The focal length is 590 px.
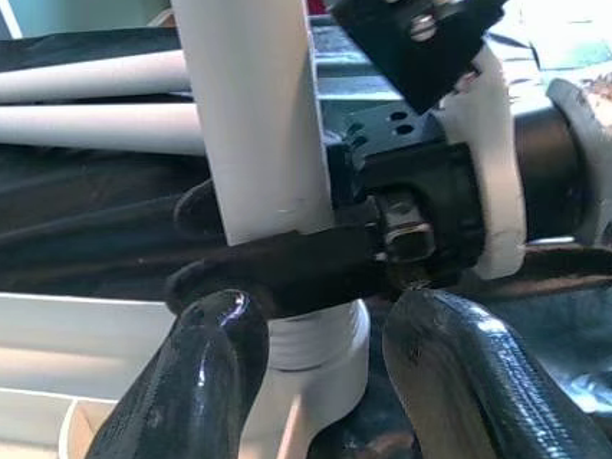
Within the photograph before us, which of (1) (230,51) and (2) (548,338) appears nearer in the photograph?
(1) (230,51)

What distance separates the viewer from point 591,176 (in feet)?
0.581

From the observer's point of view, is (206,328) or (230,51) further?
(230,51)

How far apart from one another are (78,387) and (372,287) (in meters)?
0.134

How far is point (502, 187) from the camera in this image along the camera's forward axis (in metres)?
0.169

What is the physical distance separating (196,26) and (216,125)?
0.090 ft

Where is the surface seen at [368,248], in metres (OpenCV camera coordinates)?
(0.018, 0.006, 0.175)

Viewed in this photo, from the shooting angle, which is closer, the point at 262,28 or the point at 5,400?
the point at 262,28

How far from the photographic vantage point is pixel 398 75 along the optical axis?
160 mm

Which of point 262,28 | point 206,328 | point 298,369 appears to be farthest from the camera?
point 298,369

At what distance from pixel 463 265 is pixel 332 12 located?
0.083 m

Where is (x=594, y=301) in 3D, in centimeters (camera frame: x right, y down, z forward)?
(12.8, 3.2, 26.4)

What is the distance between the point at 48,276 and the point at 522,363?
28.8cm

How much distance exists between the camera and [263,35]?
154mm

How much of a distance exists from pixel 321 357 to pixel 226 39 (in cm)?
10.9

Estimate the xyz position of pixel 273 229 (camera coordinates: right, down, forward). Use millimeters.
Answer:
(-10, 0, 180)

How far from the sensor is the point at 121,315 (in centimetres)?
23.6

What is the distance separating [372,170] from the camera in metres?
0.172

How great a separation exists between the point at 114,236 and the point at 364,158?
7.73 inches

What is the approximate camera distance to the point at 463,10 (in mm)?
150

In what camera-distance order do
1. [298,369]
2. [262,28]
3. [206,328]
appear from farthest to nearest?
1. [298,369]
2. [262,28]
3. [206,328]

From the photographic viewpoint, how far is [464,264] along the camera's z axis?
181 millimetres

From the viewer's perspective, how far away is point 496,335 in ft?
0.250
